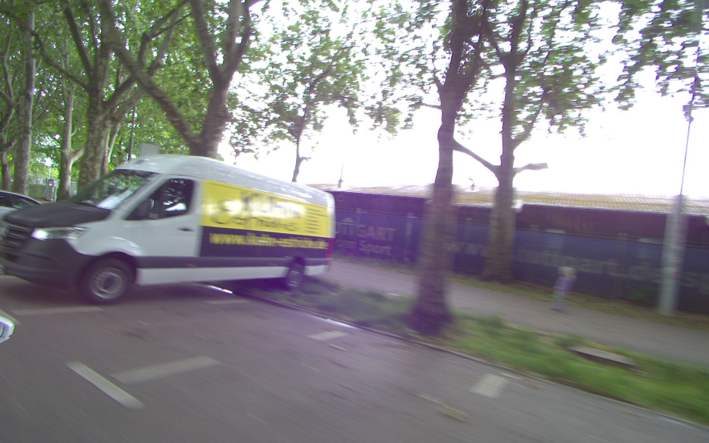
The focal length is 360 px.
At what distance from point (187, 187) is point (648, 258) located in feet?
44.2

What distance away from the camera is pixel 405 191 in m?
22.8

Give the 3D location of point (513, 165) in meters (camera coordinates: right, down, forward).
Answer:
(5.55, -2.26, 12.89)

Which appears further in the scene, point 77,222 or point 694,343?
point 694,343

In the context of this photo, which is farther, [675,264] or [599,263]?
[599,263]

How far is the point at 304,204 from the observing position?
9277 millimetres

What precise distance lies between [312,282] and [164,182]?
4.76m

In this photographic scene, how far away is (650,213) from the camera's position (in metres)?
15.2

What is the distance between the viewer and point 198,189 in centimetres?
663

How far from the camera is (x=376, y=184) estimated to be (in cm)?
2613

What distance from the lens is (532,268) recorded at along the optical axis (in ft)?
43.7

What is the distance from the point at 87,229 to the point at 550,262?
43.7 ft

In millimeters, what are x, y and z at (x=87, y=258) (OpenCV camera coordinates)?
(-3773, 360, 5121)

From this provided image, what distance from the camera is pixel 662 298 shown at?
10467 millimetres

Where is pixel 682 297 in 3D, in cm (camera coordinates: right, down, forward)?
(1007, 196, 1122)

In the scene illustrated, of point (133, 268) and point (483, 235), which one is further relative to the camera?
point (483, 235)

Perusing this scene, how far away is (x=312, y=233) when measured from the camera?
31.3ft

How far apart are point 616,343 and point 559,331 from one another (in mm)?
974

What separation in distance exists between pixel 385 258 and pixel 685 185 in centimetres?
1032

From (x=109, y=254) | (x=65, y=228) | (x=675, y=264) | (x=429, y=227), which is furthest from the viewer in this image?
(x=675, y=264)

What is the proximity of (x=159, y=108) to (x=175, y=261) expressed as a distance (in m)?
5.34

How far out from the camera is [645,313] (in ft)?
34.5

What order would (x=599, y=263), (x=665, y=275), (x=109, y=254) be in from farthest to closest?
(x=599, y=263)
(x=665, y=275)
(x=109, y=254)
